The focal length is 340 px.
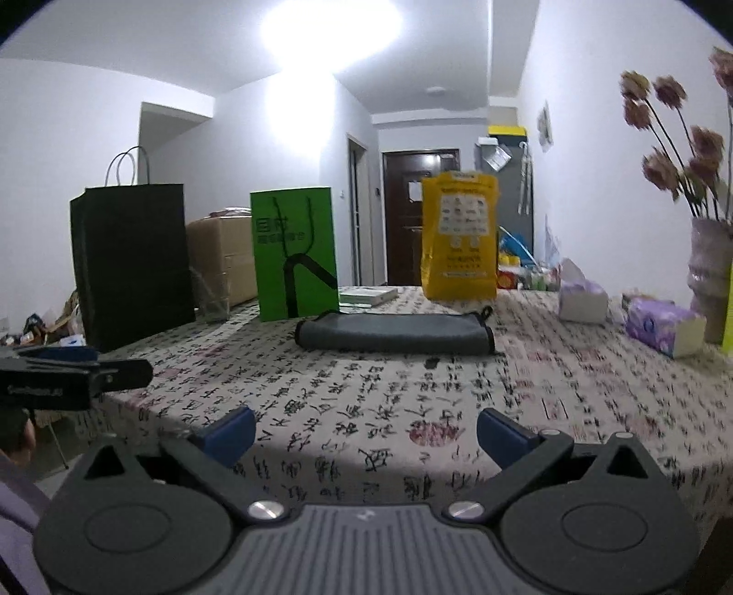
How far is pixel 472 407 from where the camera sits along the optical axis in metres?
0.317

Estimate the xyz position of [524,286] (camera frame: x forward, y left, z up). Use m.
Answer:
(2.112, -1.048, 0.292)

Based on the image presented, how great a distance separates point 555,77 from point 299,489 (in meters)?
2.401

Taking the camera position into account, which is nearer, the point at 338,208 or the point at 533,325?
the point at 533,325

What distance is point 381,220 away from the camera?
482.6 centimetres

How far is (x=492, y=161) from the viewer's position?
2846mm

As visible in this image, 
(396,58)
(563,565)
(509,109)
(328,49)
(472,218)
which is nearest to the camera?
(563,565)

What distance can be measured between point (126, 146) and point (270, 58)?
5.143 feet

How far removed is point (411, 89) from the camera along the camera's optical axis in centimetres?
337.8

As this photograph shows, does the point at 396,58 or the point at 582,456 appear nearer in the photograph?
the point at 582,456

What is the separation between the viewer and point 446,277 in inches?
30.64

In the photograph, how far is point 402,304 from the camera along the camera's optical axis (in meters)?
0.778

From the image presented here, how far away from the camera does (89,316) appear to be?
50.3cm

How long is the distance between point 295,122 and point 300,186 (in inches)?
26.82

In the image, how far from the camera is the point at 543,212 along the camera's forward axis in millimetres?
2410

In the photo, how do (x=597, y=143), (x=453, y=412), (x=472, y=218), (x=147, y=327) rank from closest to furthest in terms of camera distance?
(x=453, y=412)
(x=147, y=327)
(x=472, y=218)
(x=597, y=143)

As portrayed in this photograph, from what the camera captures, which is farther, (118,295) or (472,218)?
(472,218)

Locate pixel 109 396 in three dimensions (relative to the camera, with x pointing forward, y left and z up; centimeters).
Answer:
(34.6, 34.2, -8.7)

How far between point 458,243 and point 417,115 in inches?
176.52

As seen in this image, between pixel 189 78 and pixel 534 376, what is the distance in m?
3.818

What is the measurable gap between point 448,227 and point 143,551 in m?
0.775

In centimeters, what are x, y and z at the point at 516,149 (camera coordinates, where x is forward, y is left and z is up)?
(273.4, -143.1, 174.4)

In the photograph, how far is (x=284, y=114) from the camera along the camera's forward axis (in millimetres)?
2819
